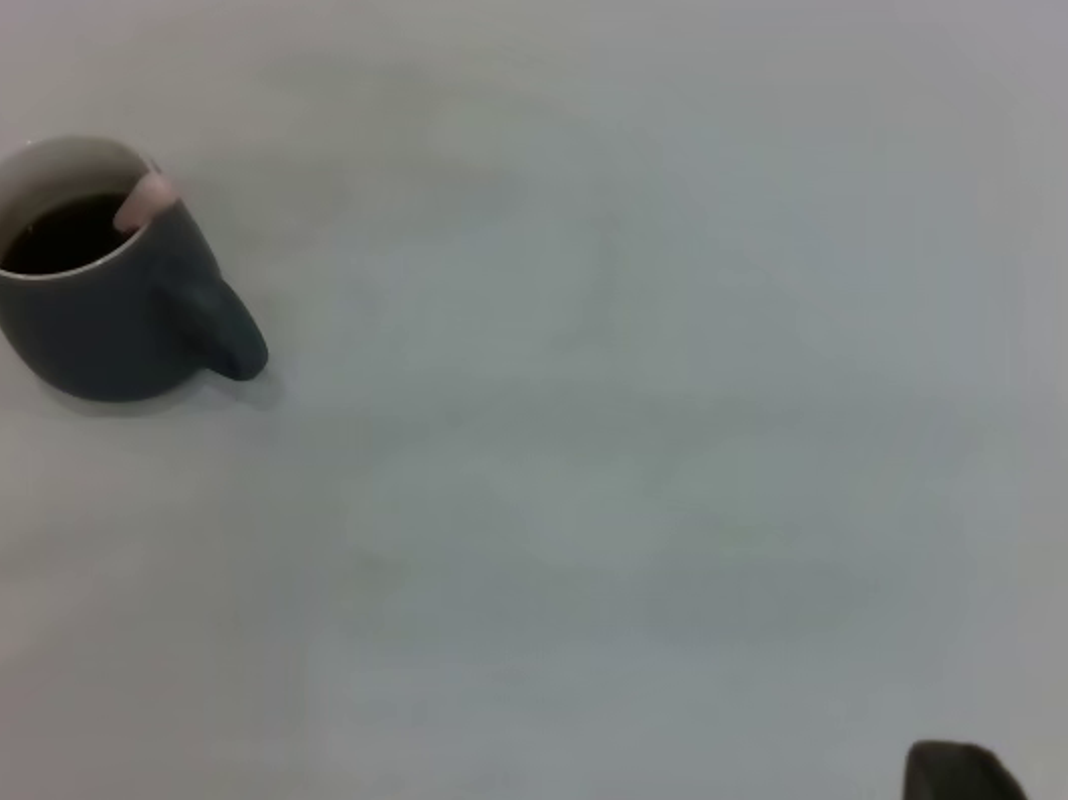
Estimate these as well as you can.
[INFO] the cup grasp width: 9.5 centimeters
